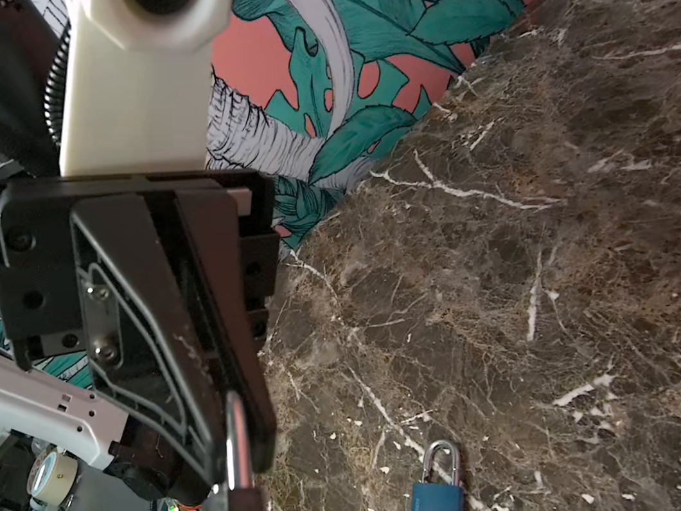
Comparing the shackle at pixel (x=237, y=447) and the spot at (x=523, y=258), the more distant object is the spot at (x=523, y=258).
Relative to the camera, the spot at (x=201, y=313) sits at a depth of eleven centimetres.
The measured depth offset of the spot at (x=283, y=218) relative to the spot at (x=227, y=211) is sixty centimetres.
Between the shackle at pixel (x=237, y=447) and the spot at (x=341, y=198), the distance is sixty-nine centimetres.
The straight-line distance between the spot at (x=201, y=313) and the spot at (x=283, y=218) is sixty-three centimetres.
